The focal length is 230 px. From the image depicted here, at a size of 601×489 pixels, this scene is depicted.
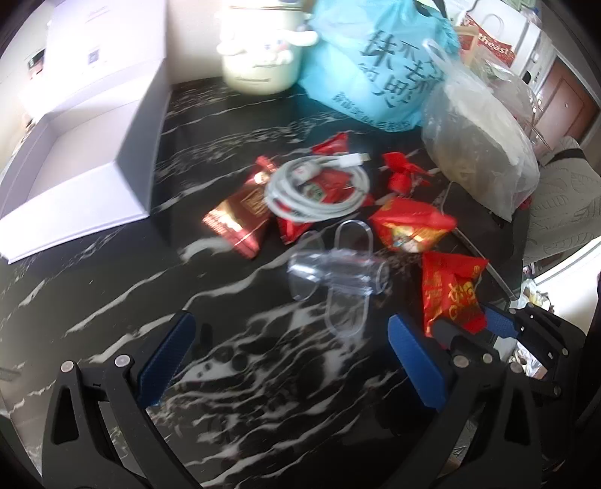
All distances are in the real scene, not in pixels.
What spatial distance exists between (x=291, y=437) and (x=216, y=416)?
1.80 inches

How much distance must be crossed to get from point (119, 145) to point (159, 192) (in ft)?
0.198

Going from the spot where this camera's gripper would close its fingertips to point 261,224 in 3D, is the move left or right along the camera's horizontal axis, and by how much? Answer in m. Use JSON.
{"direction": "left", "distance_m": 0.020}

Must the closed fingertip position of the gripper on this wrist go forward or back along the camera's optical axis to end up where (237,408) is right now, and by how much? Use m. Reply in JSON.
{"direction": "back", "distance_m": 0.026}

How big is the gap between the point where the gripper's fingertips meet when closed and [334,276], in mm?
29

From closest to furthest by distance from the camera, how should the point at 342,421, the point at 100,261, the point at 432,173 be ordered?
the point at 342,421 → the point at 100,261 → the point at 432,173

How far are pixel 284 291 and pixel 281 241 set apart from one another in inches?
1.38

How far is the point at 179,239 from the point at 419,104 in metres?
0.290

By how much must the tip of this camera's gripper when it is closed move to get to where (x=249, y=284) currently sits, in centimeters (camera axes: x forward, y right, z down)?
(1.0, -2.7, -0.8)

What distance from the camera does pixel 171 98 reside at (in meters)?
0.237

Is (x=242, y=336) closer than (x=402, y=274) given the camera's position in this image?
Yes

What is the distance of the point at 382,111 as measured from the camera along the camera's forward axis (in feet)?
0.683

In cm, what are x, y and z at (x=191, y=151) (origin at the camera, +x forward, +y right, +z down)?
(19.0, -9.5, -8.5)

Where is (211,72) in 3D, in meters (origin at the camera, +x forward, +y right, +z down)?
(0.252, -0.117, -0.244)

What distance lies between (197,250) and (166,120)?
0.179 meters

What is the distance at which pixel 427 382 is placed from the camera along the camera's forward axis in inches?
2.52

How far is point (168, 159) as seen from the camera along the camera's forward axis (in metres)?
0.183

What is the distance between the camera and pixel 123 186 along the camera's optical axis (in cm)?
11.8

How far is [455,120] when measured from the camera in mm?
157

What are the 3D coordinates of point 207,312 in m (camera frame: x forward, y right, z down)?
(0.129, -0.051, 0.043)

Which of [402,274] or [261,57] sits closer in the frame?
[402,274]

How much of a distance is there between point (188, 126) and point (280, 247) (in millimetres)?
171

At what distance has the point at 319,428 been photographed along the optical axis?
10.3 centimetres

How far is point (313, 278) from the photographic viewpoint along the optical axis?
135 millimetres

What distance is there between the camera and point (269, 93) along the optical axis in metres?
0.242

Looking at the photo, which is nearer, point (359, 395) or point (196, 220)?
point (359, 395)

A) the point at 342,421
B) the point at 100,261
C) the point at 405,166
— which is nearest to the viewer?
the point at 342,421
